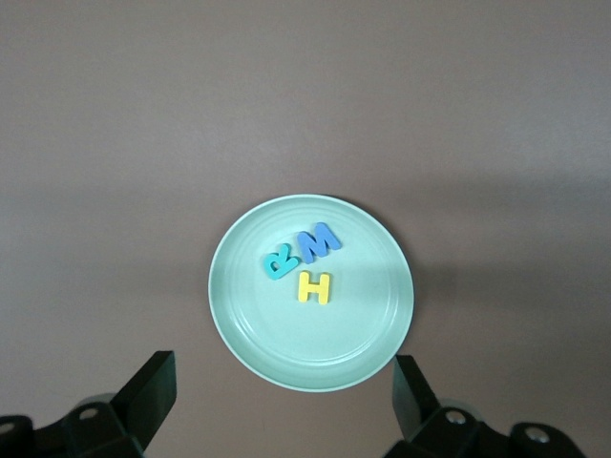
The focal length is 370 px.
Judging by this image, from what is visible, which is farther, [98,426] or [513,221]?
[513,221]

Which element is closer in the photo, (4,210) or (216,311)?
(216,311)

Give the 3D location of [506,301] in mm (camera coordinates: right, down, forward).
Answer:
(190, 65, 353)

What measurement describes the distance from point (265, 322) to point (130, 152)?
229 millimetres

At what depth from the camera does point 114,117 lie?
38.5cm

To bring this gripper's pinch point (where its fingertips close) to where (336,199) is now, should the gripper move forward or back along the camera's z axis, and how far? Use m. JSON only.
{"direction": "forward", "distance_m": 0.171}

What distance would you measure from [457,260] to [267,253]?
186mm

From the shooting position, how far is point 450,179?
0.343 meters

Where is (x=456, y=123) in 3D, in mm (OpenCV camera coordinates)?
(135, -99, 334)

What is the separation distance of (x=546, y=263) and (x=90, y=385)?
523mm

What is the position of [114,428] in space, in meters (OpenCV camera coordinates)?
(-0.055, 0.055, 0.103)

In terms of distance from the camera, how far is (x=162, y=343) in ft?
1.380

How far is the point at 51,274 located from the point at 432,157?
1.447 feet

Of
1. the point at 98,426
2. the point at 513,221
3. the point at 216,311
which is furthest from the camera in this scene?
the point at 216,311

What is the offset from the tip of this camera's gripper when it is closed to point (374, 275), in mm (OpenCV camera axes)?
(75, -21, 199)

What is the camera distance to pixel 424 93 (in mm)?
335

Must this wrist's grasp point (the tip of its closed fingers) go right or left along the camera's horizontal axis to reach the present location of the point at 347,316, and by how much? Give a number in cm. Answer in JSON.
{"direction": "right", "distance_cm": 5.0}

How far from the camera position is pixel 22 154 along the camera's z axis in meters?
0.408

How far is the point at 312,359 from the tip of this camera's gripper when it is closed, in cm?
23.4

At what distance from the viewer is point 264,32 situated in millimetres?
347

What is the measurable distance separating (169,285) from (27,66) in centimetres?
27.7

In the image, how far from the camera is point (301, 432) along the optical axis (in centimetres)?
41.2

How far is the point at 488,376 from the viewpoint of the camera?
1.208ft

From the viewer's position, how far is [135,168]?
1.281 ft

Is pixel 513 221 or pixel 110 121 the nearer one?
pixel 513 221

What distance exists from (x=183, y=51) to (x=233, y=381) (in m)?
0.352

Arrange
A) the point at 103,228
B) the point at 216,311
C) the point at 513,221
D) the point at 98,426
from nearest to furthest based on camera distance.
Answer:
the point at 98,426 → the point at 513,221 → the point at 216,311 → the point at 103,228
